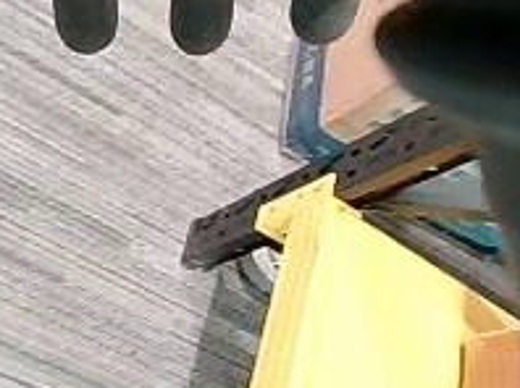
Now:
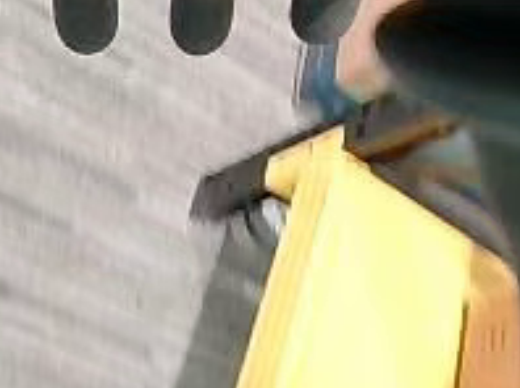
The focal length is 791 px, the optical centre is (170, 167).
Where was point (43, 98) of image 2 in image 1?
[34, 147]
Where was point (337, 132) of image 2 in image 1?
[326, 178]
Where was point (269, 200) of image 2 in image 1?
[261, 246]
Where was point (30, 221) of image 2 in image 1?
[22, 272]
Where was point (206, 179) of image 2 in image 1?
[197, 226]
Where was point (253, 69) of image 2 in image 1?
[240, 116]
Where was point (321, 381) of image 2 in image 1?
out of view
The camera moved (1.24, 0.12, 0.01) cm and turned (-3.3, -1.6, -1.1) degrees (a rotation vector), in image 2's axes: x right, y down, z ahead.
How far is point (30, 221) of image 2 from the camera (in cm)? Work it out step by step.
In image 1: (22, 272)
Lens distortion: small
Corrected for the turn = (22, 272) rotated by (3.3, 1.6, 1.1) degrees = (44, 223)
Disparity in x = 44 - 30 = 14 px
Pixels from centre = 44 - 170 = -126 px
Depth = (focal length * move right - pixels from centre * move ahead) / disparity = (791 * 1.24 - (-126) * 0.01) / 14 = (980.84 - (-1.26)) / 14 = 982.1 / 14 = 70.2 cm
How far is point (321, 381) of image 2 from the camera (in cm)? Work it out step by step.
In image 1: out of view, so can't triangulate
Depth: about 53.9 cm
